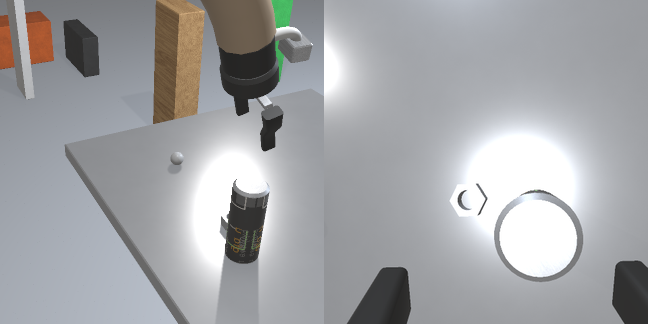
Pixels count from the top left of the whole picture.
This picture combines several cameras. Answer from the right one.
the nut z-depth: 31.9cm.
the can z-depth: 18.4cm.
